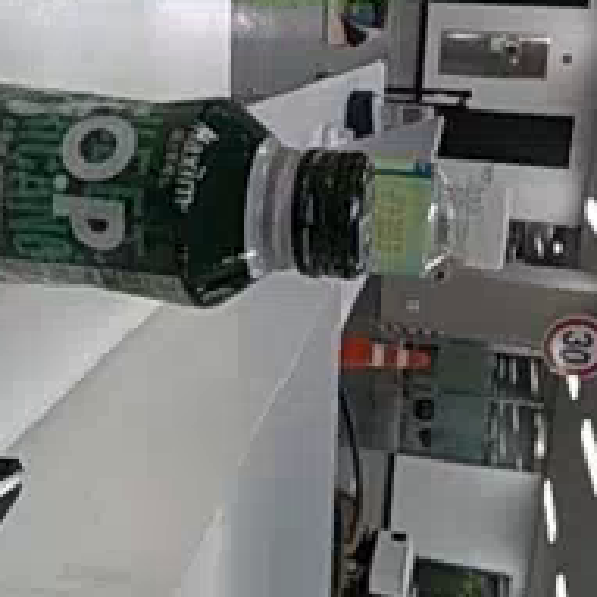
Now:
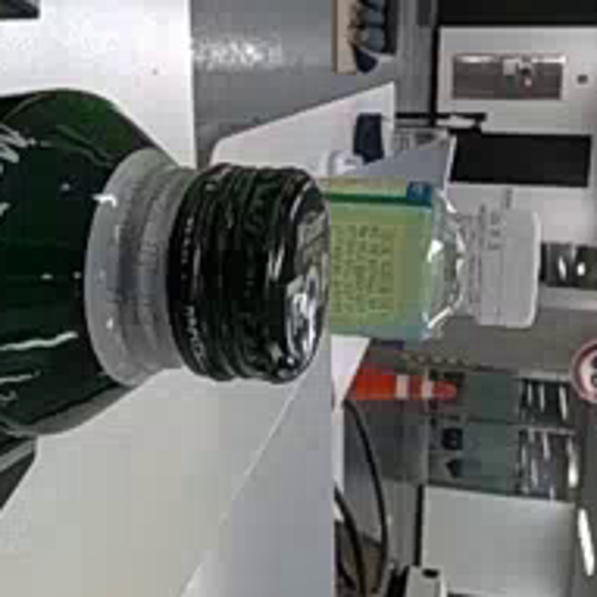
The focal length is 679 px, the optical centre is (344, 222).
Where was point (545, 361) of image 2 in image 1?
[518, 336]
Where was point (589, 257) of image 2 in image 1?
[566, 237]
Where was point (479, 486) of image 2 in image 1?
[449, 455]
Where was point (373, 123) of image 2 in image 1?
[364, 99]
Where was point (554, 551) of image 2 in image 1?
[519, 521]
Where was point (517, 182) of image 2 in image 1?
[499, 160]
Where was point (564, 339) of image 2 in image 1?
[537, 314]
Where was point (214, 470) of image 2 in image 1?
[262, 371]
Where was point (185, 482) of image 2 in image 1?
[242, 378]
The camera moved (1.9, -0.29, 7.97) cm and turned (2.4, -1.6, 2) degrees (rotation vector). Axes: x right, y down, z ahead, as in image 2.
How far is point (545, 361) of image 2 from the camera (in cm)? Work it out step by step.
In image 1: (518, 336)
Lens distortion: small
Without the rotation = (518, 336) rotated by (-2.4, 1.6, -2) degrees = (544, 360)
Shift in x = 544 − 545 = -1 px, too small to triangulate
Depth ≈ 791.3 cm
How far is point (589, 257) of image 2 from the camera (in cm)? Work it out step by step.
In image 1: (566, 237)
Lens distortion: small
Without the rotation = (566, 237) rotated by (-2.4, 1.6, -2) degrees = (588, 258)
Shift in x = 588 − 589 = -1 px, too small to triangulate
Depth ≈ 1038.5 cm
